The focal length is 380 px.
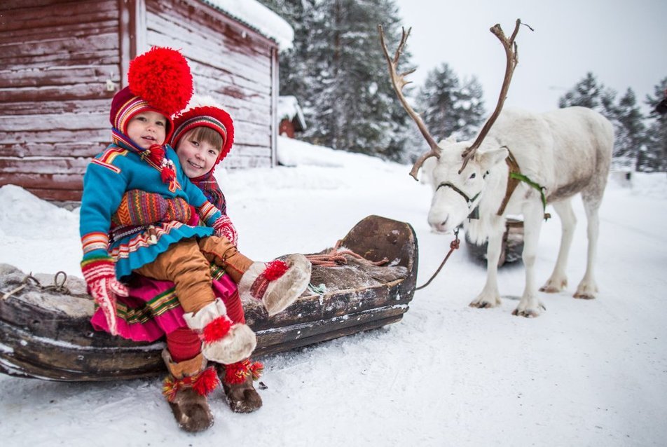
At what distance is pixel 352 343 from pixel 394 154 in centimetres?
2369

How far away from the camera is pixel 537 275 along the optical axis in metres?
4.64

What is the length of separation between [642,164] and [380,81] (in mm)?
20186

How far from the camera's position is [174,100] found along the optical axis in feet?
5.51

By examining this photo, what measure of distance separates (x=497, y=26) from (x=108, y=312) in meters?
3.31

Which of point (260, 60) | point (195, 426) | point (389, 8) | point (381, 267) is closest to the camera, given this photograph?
point (195, 426)

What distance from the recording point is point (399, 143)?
24688 millimetres

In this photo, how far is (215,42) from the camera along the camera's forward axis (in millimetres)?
7285

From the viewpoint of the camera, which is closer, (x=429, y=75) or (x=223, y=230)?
(x=223, y=230)

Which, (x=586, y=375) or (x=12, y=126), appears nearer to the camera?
(x=586, y=375)

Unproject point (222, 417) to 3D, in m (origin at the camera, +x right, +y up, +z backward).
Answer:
(-0.49, -0.86, -1.66)

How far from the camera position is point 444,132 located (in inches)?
1220

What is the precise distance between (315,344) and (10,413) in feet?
4.94

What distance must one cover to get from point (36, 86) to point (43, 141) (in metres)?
0.89

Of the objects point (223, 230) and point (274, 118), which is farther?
point (274, 118)

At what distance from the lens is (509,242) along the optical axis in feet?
15.3

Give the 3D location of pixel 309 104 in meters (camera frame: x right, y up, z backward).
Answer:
(-1.50, 7.36, -23.30)

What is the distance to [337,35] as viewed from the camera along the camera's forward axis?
2055cm

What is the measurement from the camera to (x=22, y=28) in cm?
602

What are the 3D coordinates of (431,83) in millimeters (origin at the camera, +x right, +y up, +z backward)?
(8895, 12784, -34219)

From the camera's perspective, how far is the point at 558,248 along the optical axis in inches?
225

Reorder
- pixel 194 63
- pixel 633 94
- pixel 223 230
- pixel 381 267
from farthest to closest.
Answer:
pixel 633 94, pixel 194 63, pixel 381 267, pixel 223 230

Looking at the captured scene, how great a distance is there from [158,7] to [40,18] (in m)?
1.84
